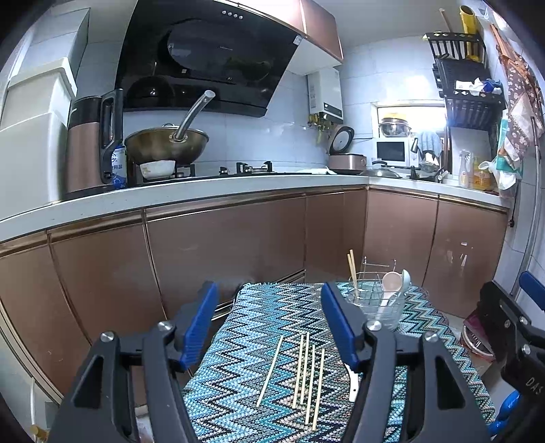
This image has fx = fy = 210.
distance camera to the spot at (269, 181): 0.640 m
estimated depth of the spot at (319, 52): 0.960 m
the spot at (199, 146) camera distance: 0.675 m
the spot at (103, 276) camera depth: 0.362 m
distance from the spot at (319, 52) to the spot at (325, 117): 0.592 m
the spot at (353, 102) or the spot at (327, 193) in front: the spot at (327, 193)
